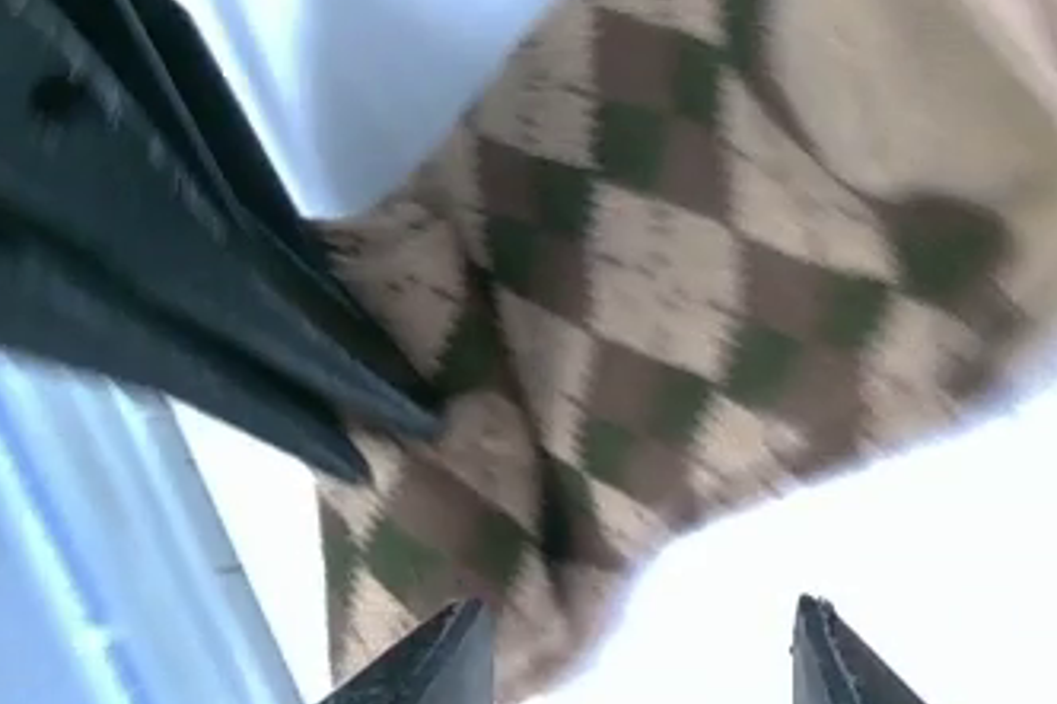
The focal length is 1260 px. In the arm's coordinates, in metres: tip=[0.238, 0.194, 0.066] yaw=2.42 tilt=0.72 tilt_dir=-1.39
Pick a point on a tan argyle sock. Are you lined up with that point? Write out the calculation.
Tan argyle sock: pixel (787, 199)
Where the gripper would land if lowered straight down: (856, 467)
Error right in the image ≈ -0.010 m
Error up in the image ≈ 0.040 m
Image right, in the arm's axes = (cos(yaw), sin(yaw)) = (cos(2.42), sin(2.42)) = (-0.751, 0.661)
Image up, in the arm's axes = (-sin(yaw), cos(yaw)) = (-0.661, -0.751)
Move = error right × image right + error up × image up = -0.010 × (-0.751, 0.661) + 0.040 × (-0.661, -0.751) = (-0.019, -0.037) m
Target = tip + move = (0.238, 0.194) + (-0.019, -0.037) = (0.219, 0.157) m
Distance to move = √((-0.019)² + (-0.037)²) = 0.042 m
Lined up (within 0.02 m)? 0.042 ≥ 0.02, so no
